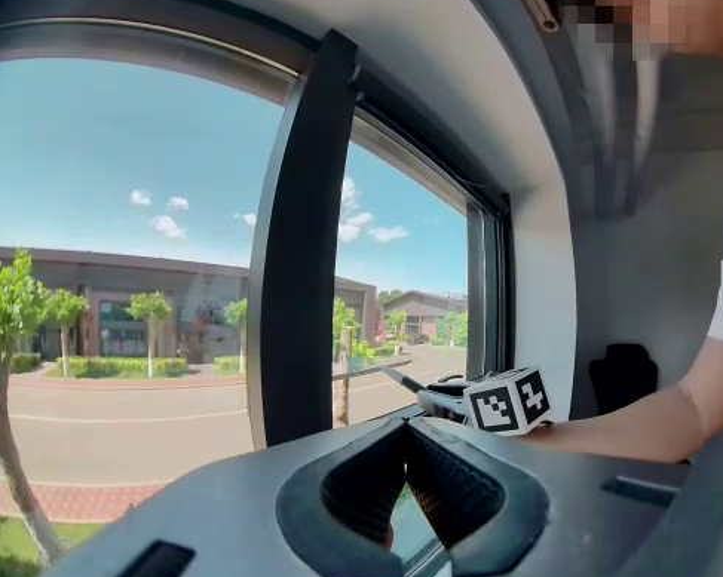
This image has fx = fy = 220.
Operator: distance from camera to pixel (x=585, y=347) in inches?
Robot: Around 44.1 inches.
Operator: Depth of pixel (x=348, y=257) from the viewer in inches?
Robot: Around 20.3 inches.
Operator: farther from camera: pixel (x=305, y=224) than pixel (x=550, y=230)? (Y/N)
Robot: N.
Operator: Check: pixel (x=311, y=390) nearer than 7 inches to camera? (Y/N)
Robot: N.
Operator: Could you work out the distance between pixel (x=550, y=230) and pixel (x=311, y=390) in inches?
Robot: Around 40.9 inches.
Operator: Along the viewing direction, how far away is pixel (x=435, y=242) in inches?
Robot: Around 28.9 inches.
